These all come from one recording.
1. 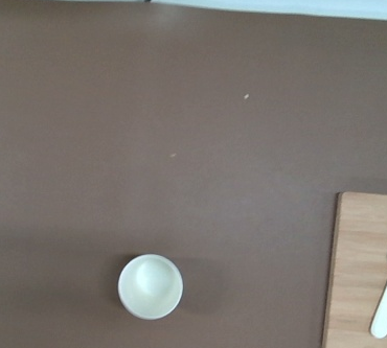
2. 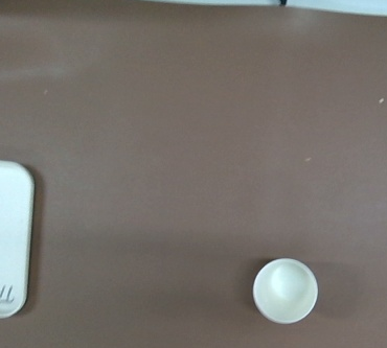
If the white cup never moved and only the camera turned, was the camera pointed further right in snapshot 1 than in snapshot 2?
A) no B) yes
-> B) yes
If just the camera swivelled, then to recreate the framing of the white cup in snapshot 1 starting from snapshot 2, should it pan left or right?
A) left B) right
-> B) right
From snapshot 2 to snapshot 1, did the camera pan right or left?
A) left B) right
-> B) right
